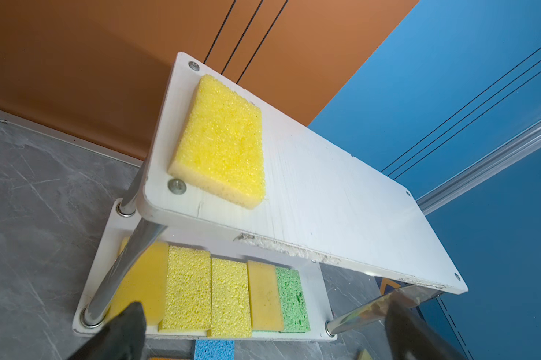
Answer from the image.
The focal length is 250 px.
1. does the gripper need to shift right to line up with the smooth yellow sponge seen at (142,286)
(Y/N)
N
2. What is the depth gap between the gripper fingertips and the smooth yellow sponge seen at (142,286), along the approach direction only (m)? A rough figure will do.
0.19
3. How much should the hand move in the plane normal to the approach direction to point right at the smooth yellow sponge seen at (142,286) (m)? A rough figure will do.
left 0.17, down 0.20
